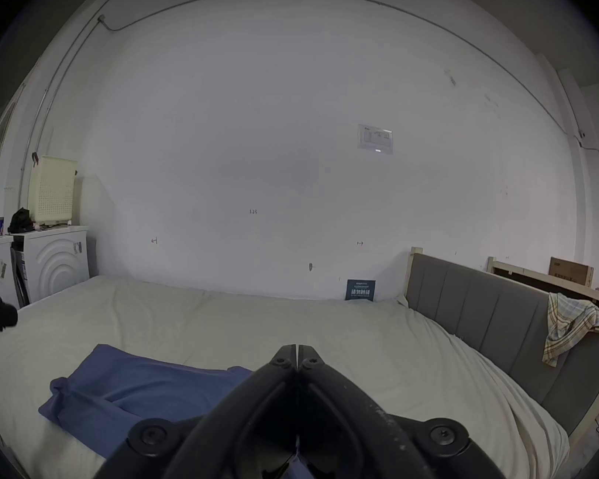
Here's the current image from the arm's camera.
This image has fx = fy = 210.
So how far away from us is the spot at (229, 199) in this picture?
1.114 metres
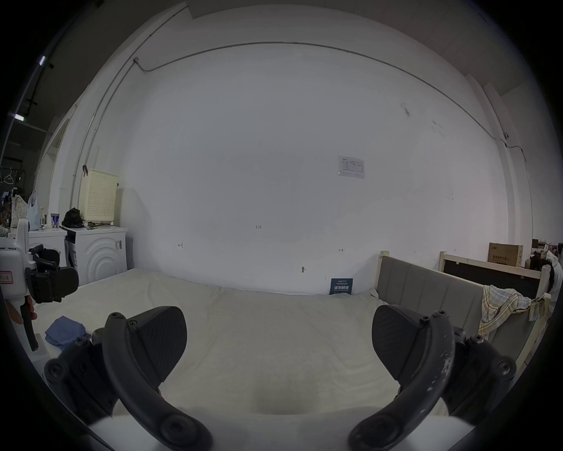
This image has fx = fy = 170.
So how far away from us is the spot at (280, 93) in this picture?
1.161 metres
